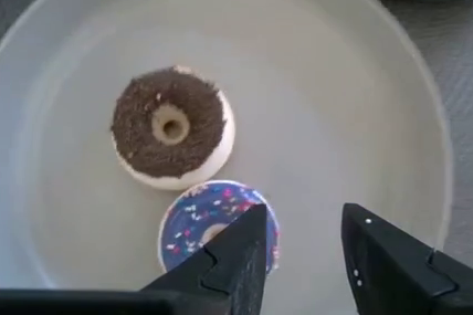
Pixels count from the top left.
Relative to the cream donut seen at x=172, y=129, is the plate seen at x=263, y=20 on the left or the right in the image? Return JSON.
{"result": "right"}

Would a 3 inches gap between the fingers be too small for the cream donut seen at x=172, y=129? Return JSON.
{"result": false}

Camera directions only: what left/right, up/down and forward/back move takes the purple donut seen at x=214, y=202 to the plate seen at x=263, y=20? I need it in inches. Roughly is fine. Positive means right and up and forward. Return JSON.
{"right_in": 1, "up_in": 3, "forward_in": 1}

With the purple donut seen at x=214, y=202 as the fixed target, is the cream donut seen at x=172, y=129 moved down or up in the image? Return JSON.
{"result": "down"}

